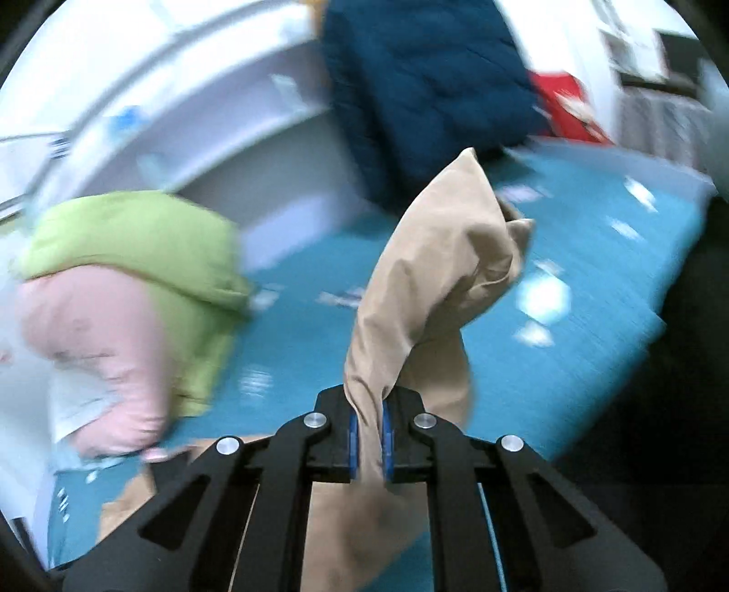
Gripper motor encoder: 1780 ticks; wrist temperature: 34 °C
What depth does the camera see point <365, 76> at? Reply in plain English. Answer: The depth is 17.6 in.
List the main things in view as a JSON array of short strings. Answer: ["black gripper", "tan cloth", "light green cloth", "pink cloth", "dark blue puffy item", "red item", "teal patterned bed cover"]
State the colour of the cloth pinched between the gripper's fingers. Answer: Tan or beige
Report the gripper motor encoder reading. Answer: 1780 ticks
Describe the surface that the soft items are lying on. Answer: They are lying on a teal cover with a pale pattern, which looks like bedding.
